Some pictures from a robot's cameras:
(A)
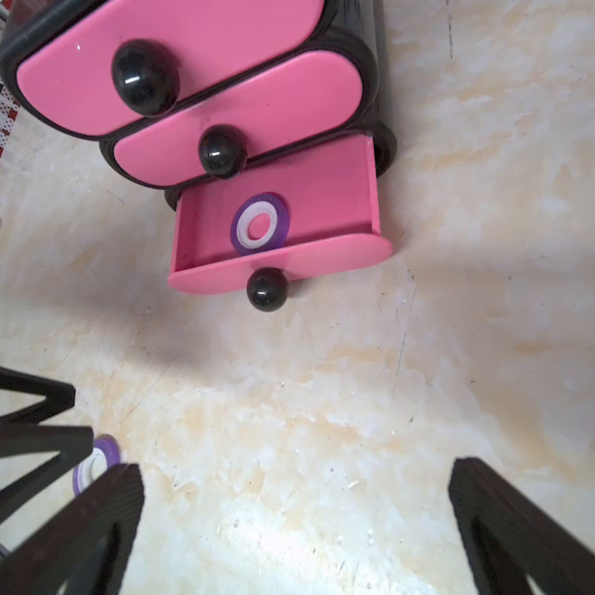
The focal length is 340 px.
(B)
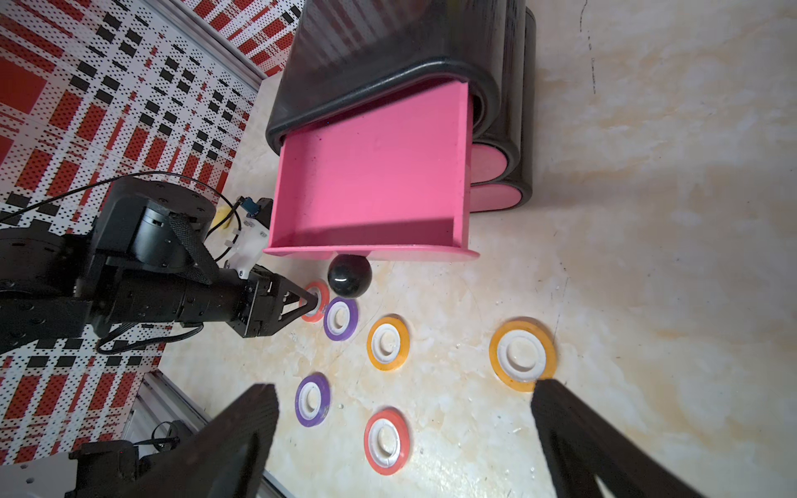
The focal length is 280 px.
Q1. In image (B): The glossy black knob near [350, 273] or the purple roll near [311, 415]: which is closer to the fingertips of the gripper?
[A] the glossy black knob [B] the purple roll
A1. A

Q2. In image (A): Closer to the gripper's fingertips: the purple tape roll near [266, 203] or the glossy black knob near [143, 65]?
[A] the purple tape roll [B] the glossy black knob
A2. B

